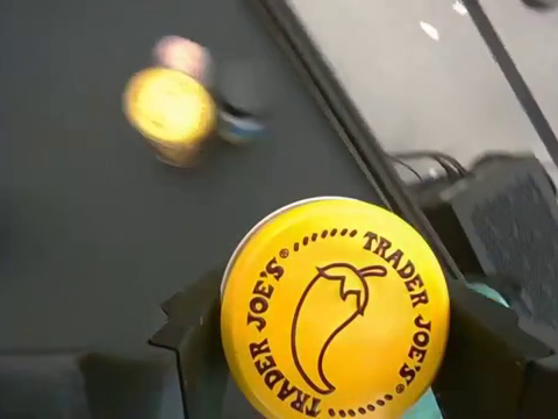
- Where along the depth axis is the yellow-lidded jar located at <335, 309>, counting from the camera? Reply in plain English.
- The image puts the yellow-lidded jar located at <335, 309> at a depth of 72 mm.
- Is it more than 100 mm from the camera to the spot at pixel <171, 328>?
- No
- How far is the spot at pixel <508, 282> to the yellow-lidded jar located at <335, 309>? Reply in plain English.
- Going straight from the spot at pixel <508, 282> to the yellow-lidded jar located at <335, 309> covers 431 mm.
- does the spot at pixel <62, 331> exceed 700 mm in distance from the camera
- No
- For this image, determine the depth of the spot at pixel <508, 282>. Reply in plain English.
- Relative to the camera, the spot at pixel <508, 282> sits at a depth of 416 mm.
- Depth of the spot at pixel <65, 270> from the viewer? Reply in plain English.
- Along the camera's viewing axis, the spot at pixel <65, 270> is 336 mm out.
